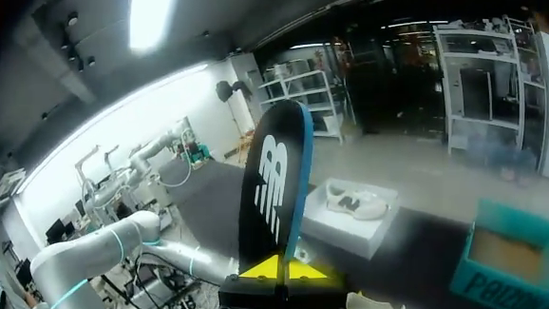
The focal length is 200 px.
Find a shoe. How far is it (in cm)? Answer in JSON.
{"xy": [363, 204], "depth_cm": 78.1}
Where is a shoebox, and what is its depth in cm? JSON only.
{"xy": [340, 230], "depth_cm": 65.2}
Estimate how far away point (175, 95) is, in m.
3.61
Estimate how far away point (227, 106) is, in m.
4.44
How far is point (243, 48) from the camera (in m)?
4.26
